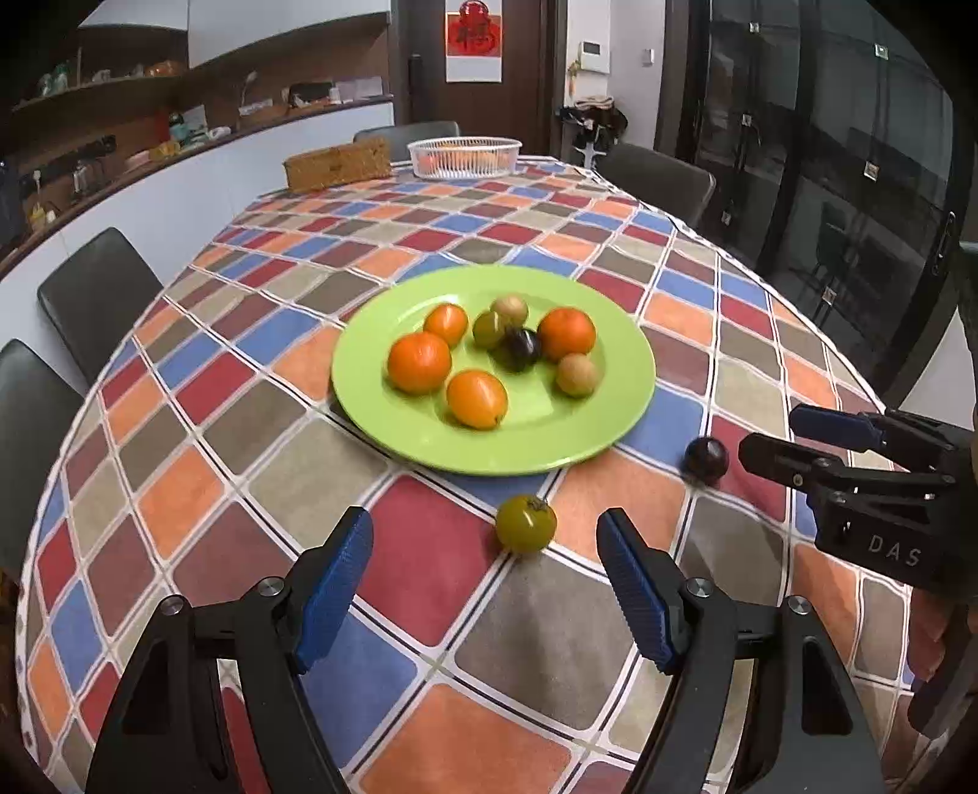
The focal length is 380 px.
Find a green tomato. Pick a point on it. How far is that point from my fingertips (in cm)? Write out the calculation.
Where the fingertips would meet: at (484, 513), depth ~ 13.1 cm
Green tomato: at (526, 524), depth ~ 15.5 cm
Ahead = object depth - fingertip depth = 15.5 - 13.1 = 2.4 cm
Right of the fingertips ~ 1.8 cm
Down from the fingertips ~ 1.2 cm
Straight-line distance = sqrt(ahead**2 + right**2 + down**2) = sqrt(2.4**2 + 1.8**2 + 1.2**2) = 3.2 cm
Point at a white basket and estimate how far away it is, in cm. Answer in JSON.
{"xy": [465, 157], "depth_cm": 66.0}
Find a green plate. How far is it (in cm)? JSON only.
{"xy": [392, 422], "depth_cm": 20.1}
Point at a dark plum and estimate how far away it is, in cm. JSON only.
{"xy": [706, 460], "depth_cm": 18.3}
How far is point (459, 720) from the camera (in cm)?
11.5
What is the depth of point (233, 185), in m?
1.303
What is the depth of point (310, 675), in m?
0.123
